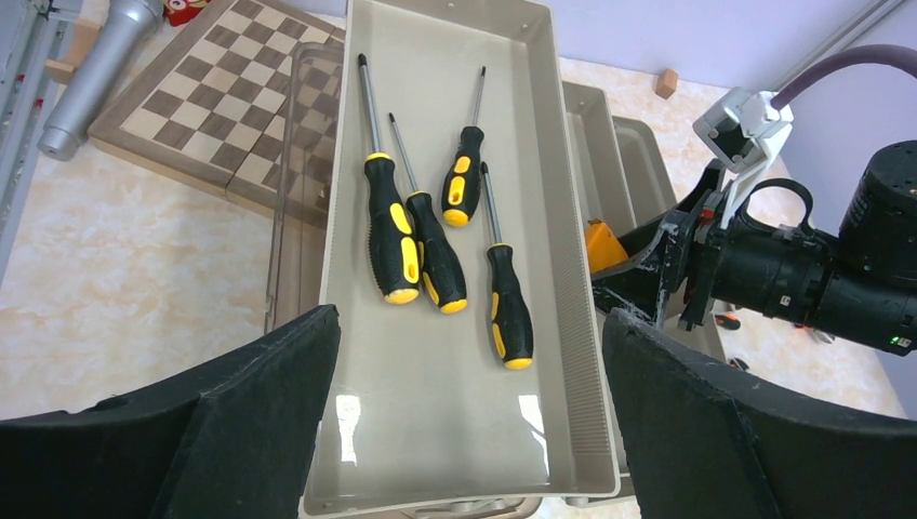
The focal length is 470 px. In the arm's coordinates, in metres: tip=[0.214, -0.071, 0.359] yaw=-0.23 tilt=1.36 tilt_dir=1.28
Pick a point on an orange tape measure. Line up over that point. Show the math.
Orange tape measure: at (603, 247)
Spot straight below the gripper: (391, 402)
Gap right in the picture ~ 0.178 m
Gap up in the picture ~ 0.148 m
Picture right, in the arm's axes = (cos(yaw), sin(yaw)) = (cos(-0.23), sin(-0.23)) = (0.974, -0.228)
Picture up, in the arm's axes = (-sin(yaw), cos(yaw)) = (0.228, 0.974)
Move = gap right * picture right + gap up * picture up = 0.178 * (0.974, -0.228) + 0.148 * (0.228, 0.974) = (0.207, 0.104) m
Target = tip + move = (0.214, -0.071) + (0.207, 0.104) = (0.421, 0.033) m
Length of the move = sqrt(0.207**2 + 0.104**2) = 0.232 m
Lined up before the move (within 0.02 m)? 0.232 >= 0.02, so no
